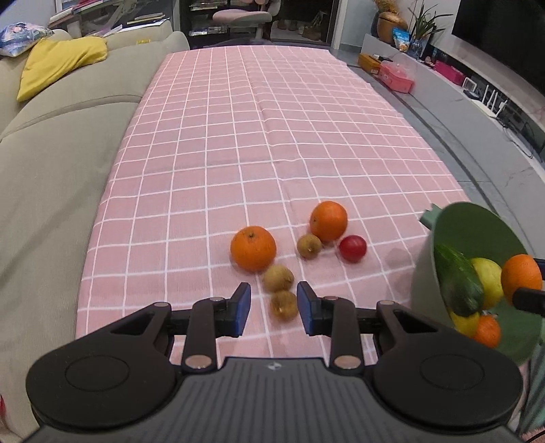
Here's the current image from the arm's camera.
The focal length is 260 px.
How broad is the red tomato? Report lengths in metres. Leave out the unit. 0.031
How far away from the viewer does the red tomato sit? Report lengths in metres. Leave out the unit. 0.267
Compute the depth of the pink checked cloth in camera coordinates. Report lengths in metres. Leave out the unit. 0.441
